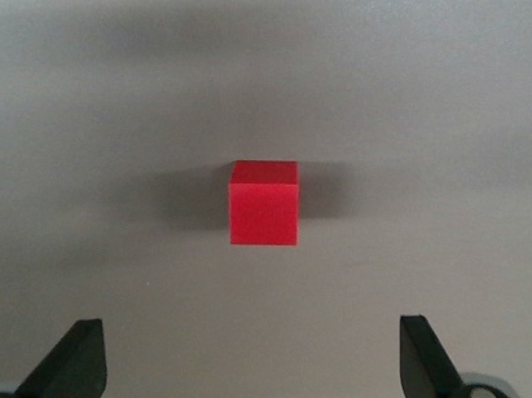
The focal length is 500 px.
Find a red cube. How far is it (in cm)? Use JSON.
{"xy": [262, 186], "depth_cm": 25.5}
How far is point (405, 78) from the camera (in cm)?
27.0
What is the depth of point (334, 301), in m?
0.310
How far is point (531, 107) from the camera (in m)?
0.274
